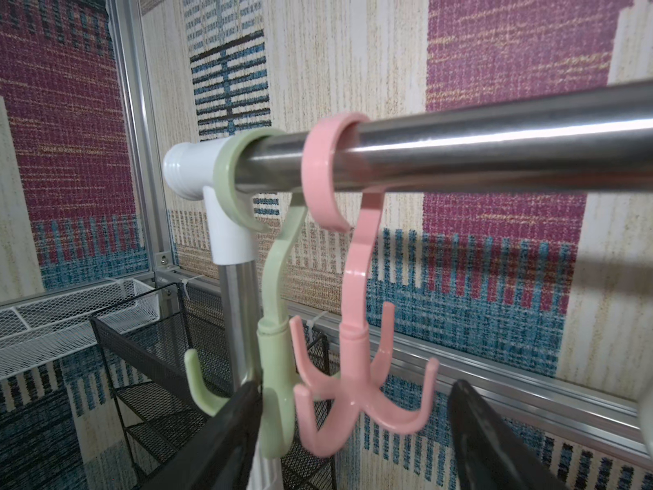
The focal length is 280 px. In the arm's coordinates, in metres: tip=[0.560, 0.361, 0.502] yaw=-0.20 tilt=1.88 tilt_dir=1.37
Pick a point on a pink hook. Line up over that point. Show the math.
Pink hook: pixel (358, 339)
Going straight down, the gripper lands at: (357, 399)
Gap right in the image ≈ 0.001 m
Gap up in the image ≈ 0.012 m
Image right, in the arm's axes = (cos(yaw), sin(yaw)) = (cos(-0.20), sin(-0.20)) = (0.980, -0.199)
Image up, in the arm's axes = (-sin(yaw), cos(yaw)) = (0.199, 0.980)
Move = gap right × image right + gap up × image up = 0.001 × (0.980, -0.199) + 0.012 × (0.199, 0.980) = (0.003, 0.012) m
New position = tip + move = (0.560, 0.361) + (0.003, 0.012) = (0.563, 0.373) m
Distance to move = √(0.003² + 0.012²) = 0.012 m
Lined up before moving (within 0.02 m)? 0.012 < 0.02, so yes
